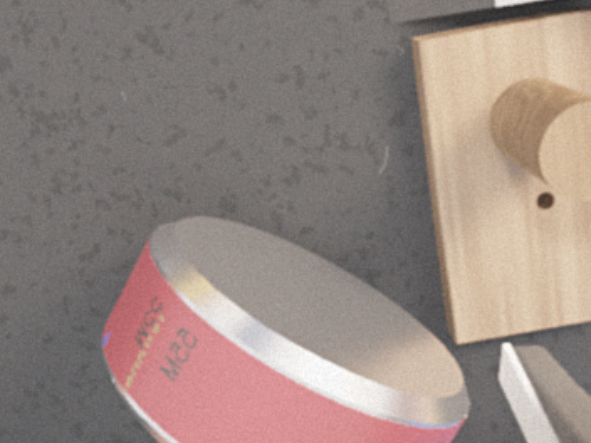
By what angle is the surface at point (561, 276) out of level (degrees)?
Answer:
0 degrees
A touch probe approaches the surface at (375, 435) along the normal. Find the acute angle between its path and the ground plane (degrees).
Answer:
71 degrees
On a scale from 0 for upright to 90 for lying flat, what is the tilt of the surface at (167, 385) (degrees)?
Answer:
50 degrees
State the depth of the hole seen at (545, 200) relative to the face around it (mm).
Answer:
7 millimetres
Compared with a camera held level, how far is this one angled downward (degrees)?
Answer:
73 degrees
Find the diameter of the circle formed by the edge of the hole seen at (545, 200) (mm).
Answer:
5 millimetres
